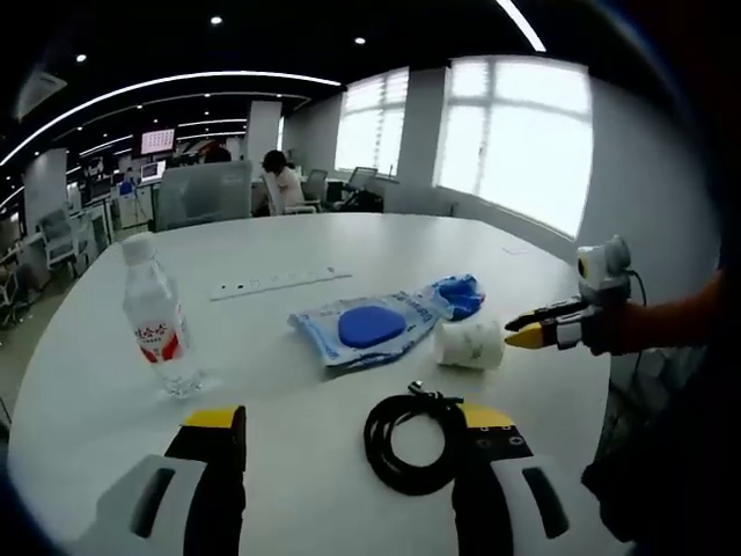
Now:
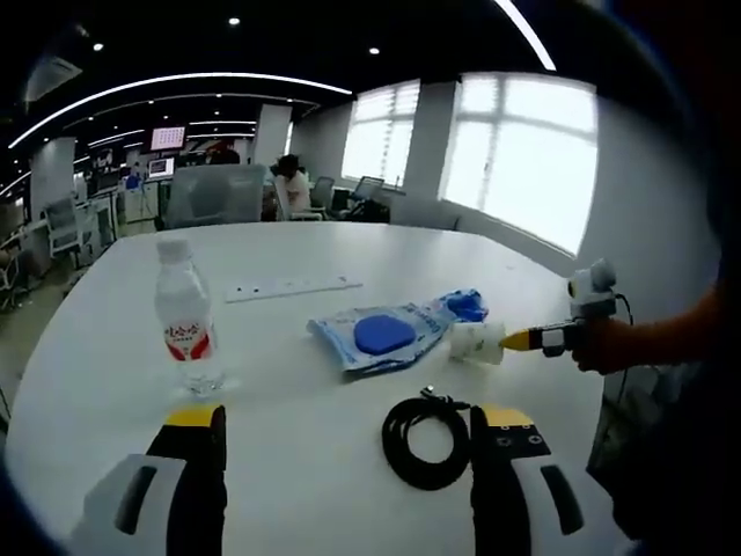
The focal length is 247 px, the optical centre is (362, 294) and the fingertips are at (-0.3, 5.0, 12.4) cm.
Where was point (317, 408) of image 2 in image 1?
[297, 407]
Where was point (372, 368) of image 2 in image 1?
[355, 363]
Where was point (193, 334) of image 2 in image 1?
[161, 334]
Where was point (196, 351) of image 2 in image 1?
[166, 352]
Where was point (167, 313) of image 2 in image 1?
[135, 314]
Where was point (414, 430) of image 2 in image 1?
[399, 430]
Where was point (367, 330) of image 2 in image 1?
[353, 322]
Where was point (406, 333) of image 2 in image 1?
[396, 323]
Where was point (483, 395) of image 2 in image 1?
[481, 387]
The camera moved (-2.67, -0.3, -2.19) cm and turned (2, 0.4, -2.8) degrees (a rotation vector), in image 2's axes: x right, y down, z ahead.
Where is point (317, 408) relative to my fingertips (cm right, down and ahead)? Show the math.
In image 1: (297, 407)
Lens distortion: too large to triangulate
Depth by eye ≈ 25.3 cm
Right of the camera ≈ -5.0 cm
Down from the camera ≈ 12.8 cm
From the fingertips = (right, down, depth) − fingertips = (-5.0, 12.8, 25.3) − (-0.3, 5.0, 12.4) = (-4.7, 7.8, 12.9) cm
Between the fingers? no
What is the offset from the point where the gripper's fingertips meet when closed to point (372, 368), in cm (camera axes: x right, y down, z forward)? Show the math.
In image 1: (355, 363)
Lens distortion: small
Without the rotation = (355, 363) rotated by (-2, -0.4, 2.8) degrees = (350, 372)
Parallax in x = 350 − 372 = -22 px
Pixels from centre = 350 − 362 = -12 px
Depth = (focal length × move right − pixels from centre × move ahead) ÷ parallax = (247 × (-2.67) − (-12) × (-2.19)) ÷ (-22) = (-659.49 − 26.28) ÷ (-22) = -685.77 ÷ (-22) = 31.2 cm
Right of the camera ≈ 1.3 cm
Down from the camera ≈ 9.7 cm
From the fingertips = (right, down, depth) − fingertips = (1.3, 9.7, 31.2) − (-0.3, 5.0, 12.4) = (1.6, 4.7, 18.8) cm
Between the fingers? no
